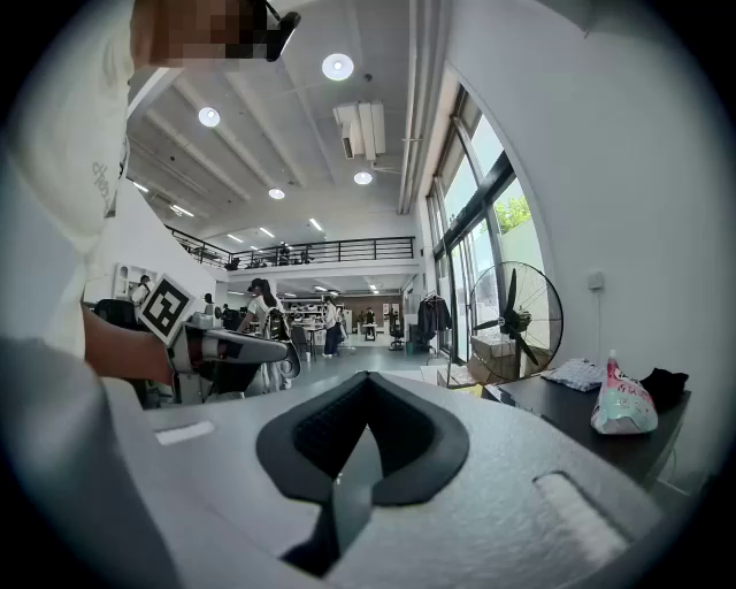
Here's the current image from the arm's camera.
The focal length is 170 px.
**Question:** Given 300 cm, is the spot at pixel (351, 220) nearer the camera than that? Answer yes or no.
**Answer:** No.

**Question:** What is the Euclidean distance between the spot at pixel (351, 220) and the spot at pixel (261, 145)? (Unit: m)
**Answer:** My estimate is 3.407 m.

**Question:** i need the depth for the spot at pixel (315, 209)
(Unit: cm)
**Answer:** 504.2 cm from the camera.

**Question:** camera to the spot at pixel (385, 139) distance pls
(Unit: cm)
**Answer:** The depth is 331.5 cm.

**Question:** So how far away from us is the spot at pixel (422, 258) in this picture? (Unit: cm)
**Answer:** It's about 473.1 cm away.

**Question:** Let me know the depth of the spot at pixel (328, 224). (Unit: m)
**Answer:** It's about 5.620 m away.

